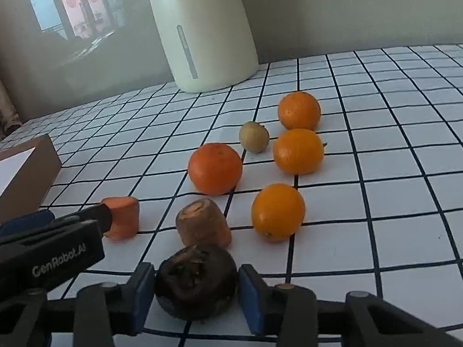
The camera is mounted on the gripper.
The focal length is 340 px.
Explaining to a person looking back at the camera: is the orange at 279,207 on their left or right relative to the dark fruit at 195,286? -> left
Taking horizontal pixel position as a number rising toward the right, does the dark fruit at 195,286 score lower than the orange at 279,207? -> yes
